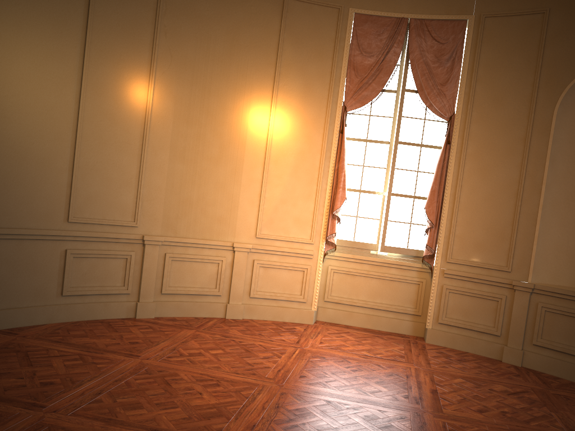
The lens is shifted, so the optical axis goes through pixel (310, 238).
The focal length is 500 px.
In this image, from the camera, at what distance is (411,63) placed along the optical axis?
582 cm

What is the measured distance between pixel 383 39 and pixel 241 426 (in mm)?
4667

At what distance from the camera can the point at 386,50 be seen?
5797mm

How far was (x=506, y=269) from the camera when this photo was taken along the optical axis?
17.8 ft

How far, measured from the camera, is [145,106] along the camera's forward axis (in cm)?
513

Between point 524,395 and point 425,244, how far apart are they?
2203 millimetres

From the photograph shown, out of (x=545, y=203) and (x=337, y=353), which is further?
(x=545, y=203)

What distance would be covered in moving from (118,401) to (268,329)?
244 cm

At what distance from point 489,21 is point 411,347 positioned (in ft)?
12.2

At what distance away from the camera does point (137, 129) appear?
510 cm

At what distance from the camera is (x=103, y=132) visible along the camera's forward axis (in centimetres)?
487

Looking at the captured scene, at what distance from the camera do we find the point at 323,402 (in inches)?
141

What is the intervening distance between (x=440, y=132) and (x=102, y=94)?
12.3ft

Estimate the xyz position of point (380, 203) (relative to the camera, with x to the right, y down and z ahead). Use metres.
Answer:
(0.87, -0.43, 6.12)

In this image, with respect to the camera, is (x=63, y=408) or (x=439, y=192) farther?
(x=439, y=192)

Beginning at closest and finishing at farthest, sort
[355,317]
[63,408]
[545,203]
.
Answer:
[63,408]
[545,203]
[355,317]

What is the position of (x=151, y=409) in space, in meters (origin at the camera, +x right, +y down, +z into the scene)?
(-0.99, 1.07, 3.11)

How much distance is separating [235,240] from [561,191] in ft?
11.9

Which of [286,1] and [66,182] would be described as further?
[286,1]

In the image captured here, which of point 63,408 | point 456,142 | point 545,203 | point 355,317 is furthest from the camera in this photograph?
point 355,317

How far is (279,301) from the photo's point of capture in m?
5.97

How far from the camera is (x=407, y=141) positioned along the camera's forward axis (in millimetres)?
5959

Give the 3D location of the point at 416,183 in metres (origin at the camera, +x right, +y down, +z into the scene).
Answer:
(1.27, -0.66, 5.98)
